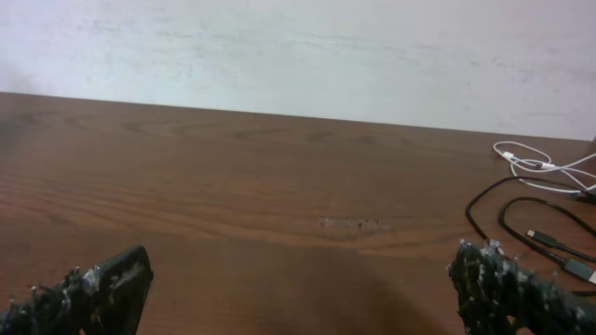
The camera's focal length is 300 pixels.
I want to know how far the point at (155, 111) is from the camera.
about 23.6 inches
the point at (587, 155) vs the point at (179, 255), which is further away
the point at (587, 155)
Distance of the point at (376, 76) from the lens?
about 22.3 inches
The point at (80, 117) — depth?
about 21.9 inches
